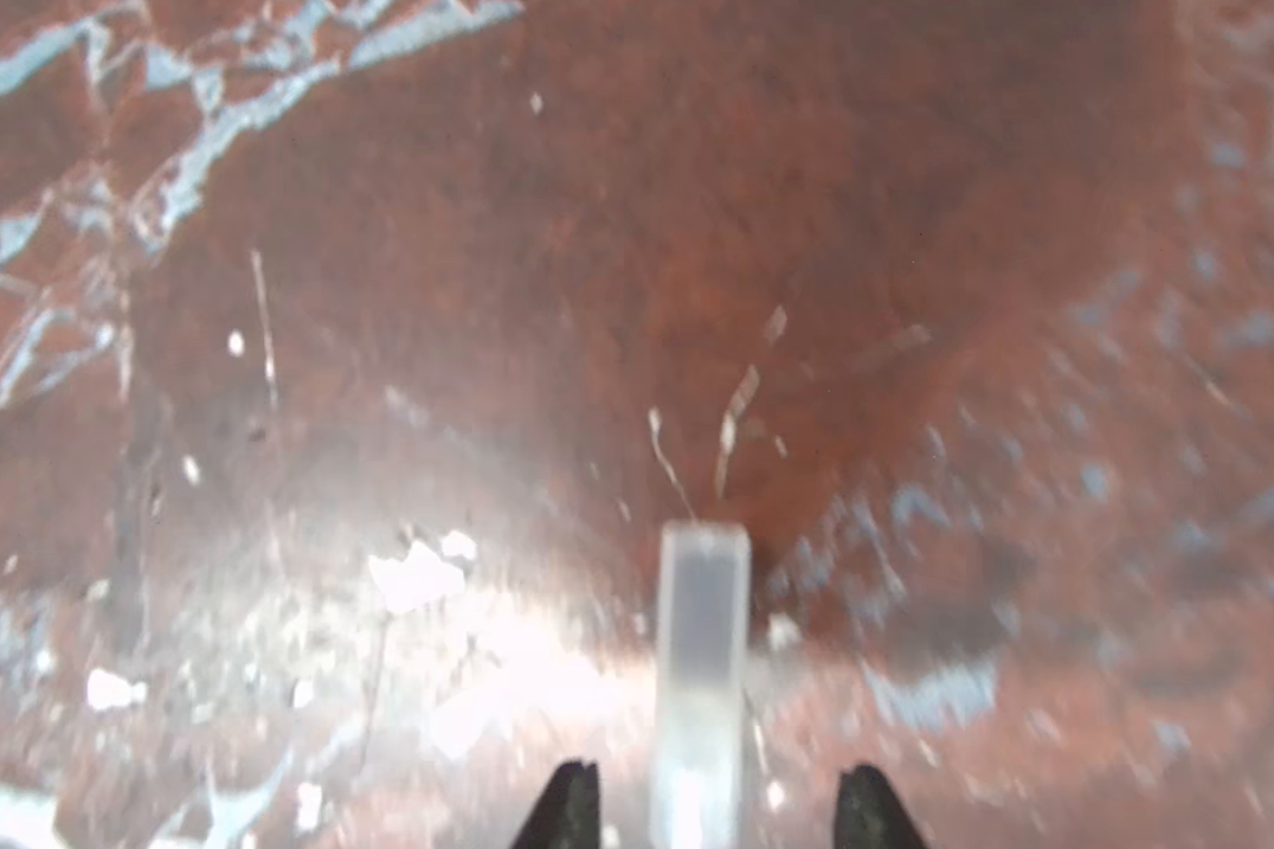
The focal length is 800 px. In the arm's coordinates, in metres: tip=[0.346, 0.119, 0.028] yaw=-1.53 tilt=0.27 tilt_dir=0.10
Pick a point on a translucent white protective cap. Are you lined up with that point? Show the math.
Translucent white protective cap: pixel (702, 552)
Spot straight below the gripper: (717, 723)
Gap right in the image ~ -0.002 m
Gap up in the image ~ 0.022 m
Image right, in the arm's axes = (cos(yaw), sin(yaw)) = (cos(-1.53), sin(-1.53)) = (0.041, -0.999)
Image up, in the arm's axes = (-sin(yaw), cos(yaw)) = (0.999, 0.041)
Move = gap right * image right + gap up * image up = -0.002 * (0.041, -0.999) + 0.022 * (0.999, 0.041) = (0.022, 0.003) m
New position = tip + move = (0.346, 0.119) + (0.022, 0.003) = (0.368, 0.122) m
Length of the move = sqrt(0.022**2 + 0.003**2) = 0.022 m
Lined up (within 0.02 m)? 0.022 >= 0.02, so no
